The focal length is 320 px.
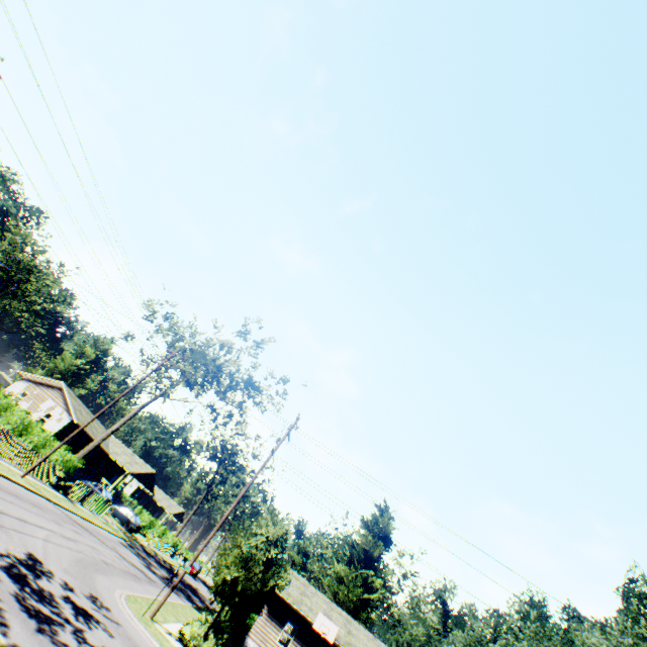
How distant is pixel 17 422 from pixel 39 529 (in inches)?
706

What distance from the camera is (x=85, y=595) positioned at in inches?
452

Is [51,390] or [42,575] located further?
[51,390]

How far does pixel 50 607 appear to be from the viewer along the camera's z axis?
8906 millimetres

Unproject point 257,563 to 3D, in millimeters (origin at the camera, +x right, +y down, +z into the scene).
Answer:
(-3368, 12211, 16453)

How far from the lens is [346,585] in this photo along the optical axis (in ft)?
122

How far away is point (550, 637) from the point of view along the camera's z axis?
160 feet

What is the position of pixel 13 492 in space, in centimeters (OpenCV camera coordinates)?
(-1515, 828, 1582)

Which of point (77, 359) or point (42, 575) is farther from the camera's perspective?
point (77, 359)

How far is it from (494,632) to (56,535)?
77303mm

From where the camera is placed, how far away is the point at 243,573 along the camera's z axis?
16.6m

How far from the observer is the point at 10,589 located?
8.15 metres

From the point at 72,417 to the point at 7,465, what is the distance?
23203 millimetres

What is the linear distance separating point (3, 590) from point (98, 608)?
198 inches

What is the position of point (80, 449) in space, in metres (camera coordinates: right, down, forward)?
(-31.66, 16.39, 42.12)

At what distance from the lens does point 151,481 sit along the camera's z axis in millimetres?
50969

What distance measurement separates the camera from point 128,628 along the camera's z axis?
39.3 feet

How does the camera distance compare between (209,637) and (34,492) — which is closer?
(209,637)

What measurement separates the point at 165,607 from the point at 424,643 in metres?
69.6

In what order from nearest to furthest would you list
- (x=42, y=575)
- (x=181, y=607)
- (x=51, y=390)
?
(x=42, y=575)
(x=181, y=607)
(x=51, y=390)

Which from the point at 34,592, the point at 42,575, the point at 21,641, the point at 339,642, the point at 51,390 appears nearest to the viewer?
the point at 21,641

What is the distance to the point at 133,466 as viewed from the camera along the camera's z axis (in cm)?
4650

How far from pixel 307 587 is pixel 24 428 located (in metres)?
28.3
